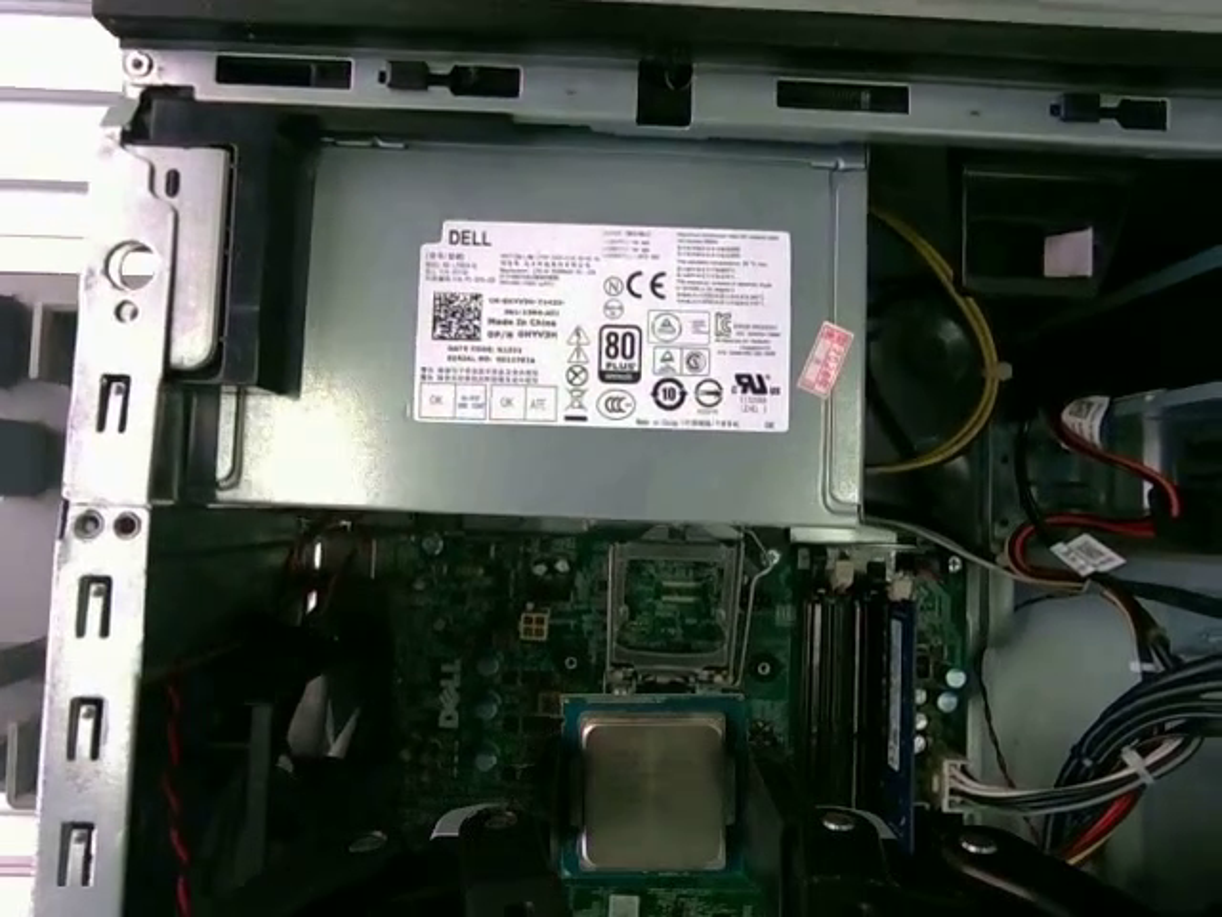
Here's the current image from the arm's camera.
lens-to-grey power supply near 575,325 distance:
157 millimeters
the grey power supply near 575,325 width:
78 millimeters
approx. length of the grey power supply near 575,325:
116 millimeters
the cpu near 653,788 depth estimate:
152 millimeters
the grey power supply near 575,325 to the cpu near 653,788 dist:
96 millimeters
